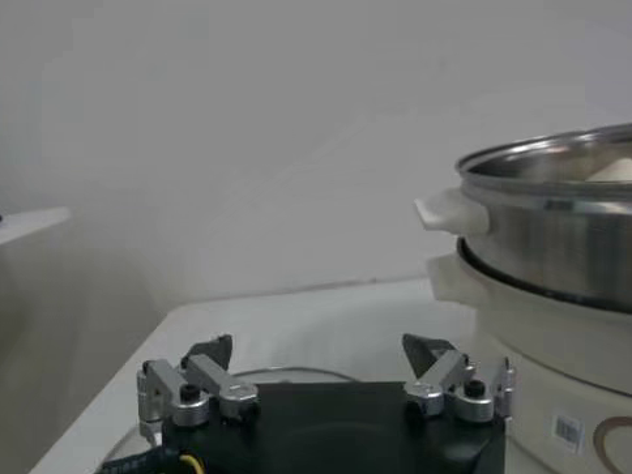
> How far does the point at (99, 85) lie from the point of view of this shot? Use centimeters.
Roughly 66.6 centimeters.
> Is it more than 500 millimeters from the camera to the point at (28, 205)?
Yes
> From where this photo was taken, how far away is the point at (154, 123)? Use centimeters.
The point at (154, 123) sits about 67.6 centimeters away.
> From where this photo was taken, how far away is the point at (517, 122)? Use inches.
About 25.4 inches from the camera.
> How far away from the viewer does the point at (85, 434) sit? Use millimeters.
Roughly 436 millimeters from the viewpoint.
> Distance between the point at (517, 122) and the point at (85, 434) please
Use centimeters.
That's roughly 68.8 centimeters.
